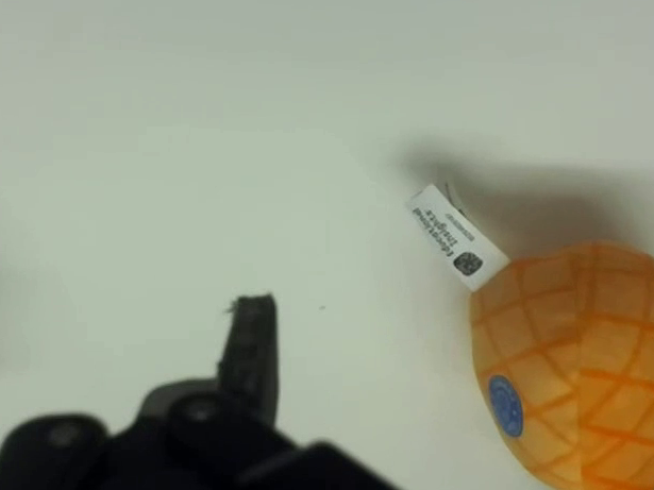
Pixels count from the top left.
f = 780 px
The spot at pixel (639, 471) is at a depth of 11 inches.
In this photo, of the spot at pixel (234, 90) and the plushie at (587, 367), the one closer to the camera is the plushie at (587, 367).
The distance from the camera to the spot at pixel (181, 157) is 13 inches.
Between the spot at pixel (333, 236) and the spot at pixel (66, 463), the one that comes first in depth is the spot at pixel (66, 463).
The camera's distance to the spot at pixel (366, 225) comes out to 13 inches.
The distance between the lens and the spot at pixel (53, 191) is 13 inches.
